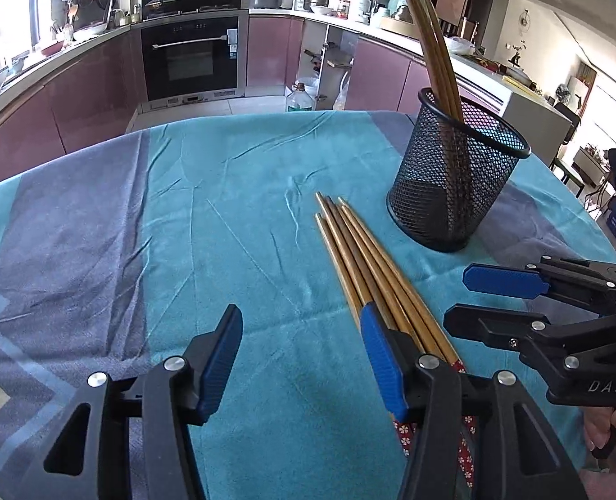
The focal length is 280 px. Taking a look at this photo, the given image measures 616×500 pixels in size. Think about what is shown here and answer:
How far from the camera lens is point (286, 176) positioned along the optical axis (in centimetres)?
22.0

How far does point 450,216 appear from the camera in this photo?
6.70 inches

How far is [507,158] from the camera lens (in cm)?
12.7

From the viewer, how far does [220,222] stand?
0.593 ft

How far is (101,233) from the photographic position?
158mm

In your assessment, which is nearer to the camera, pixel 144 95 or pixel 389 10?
pixel 389 10

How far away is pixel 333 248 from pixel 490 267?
0.102m

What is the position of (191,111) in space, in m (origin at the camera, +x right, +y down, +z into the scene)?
(-0.880, -1.044, 1.778)

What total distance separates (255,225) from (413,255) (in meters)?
0.111

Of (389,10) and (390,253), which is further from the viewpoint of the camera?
(389,10)

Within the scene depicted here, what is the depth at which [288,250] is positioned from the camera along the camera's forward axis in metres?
0.174

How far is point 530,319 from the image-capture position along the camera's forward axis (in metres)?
0.093

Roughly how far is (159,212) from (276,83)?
7.509 feet

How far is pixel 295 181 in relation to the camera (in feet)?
0.714

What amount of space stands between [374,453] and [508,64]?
4814mm

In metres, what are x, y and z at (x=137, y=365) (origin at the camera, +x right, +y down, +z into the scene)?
(-0.087, 0.060, 0.113)

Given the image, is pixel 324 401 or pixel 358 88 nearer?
pixel 324 401

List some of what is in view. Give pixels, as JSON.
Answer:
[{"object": "black mesh cup", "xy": [456, 183]}]
